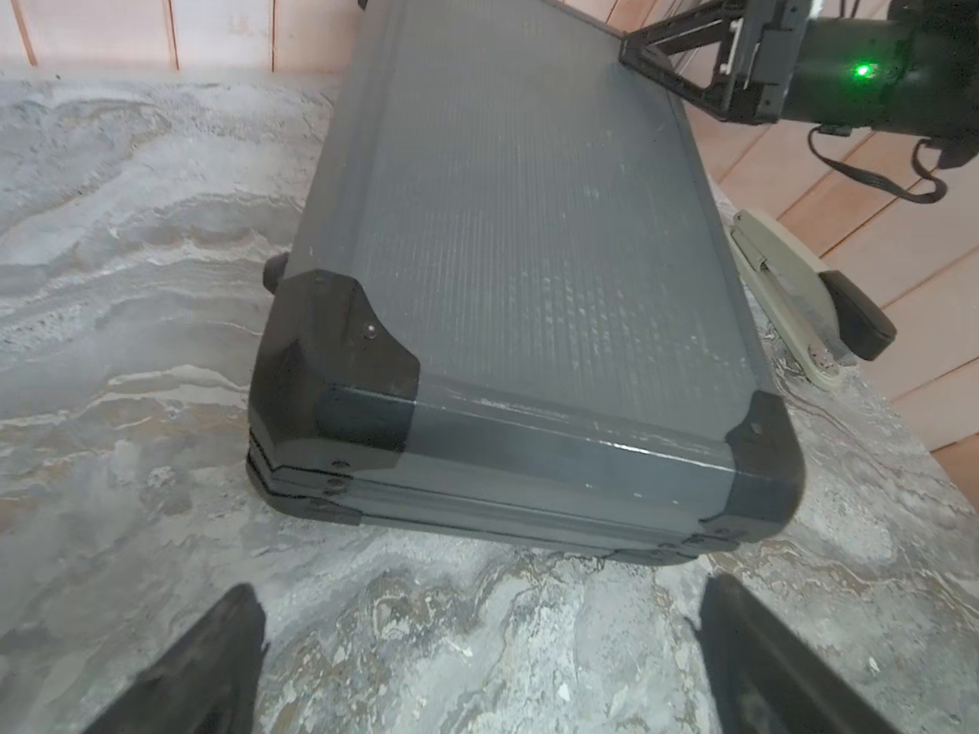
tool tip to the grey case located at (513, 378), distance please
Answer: roughly 8.0 centimetres
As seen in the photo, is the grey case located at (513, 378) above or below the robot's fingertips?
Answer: above
